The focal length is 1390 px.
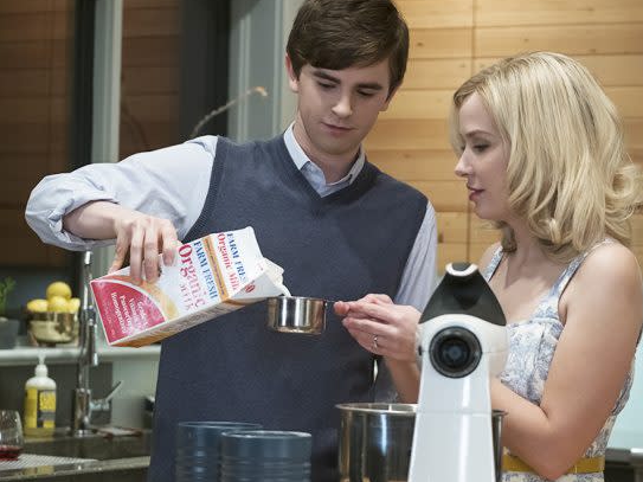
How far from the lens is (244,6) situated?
4.61 metres

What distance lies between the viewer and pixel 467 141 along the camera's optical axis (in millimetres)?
2116

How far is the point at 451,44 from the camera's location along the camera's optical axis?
4235mm

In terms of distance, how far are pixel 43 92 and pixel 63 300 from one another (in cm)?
68

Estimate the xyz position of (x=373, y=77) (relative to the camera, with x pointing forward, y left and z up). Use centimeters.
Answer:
(216, -8, 25)

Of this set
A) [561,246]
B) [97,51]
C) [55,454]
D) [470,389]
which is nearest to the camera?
[470,389]

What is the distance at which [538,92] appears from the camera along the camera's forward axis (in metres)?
2.03

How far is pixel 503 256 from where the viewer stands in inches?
89.4

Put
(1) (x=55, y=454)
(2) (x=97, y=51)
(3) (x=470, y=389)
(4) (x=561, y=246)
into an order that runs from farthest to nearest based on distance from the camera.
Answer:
1. (2) (x=97, y=51)
2. (1) (x=55, y=454)
3. (4) (x=561, y=246)
4. (3) (x=470, y=389)

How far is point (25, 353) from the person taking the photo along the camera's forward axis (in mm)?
3739

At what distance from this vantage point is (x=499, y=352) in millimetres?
1567

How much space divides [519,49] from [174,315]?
2607 millimetres

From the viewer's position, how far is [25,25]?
416cm

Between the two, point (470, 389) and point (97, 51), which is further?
point (97, 51)

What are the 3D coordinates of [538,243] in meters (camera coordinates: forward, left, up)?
(2.10, -0.33, 0.00)

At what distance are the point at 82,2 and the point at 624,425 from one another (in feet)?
7.09

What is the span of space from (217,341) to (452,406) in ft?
2.25

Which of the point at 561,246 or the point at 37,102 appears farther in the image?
the point at 37,102

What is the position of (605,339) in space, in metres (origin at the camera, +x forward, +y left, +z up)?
(1.90, -0.39, -0.14)

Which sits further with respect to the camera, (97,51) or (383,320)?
(97,51)

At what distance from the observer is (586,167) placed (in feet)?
6.61

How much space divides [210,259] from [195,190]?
20.3 inches

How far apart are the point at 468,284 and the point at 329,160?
69 cm
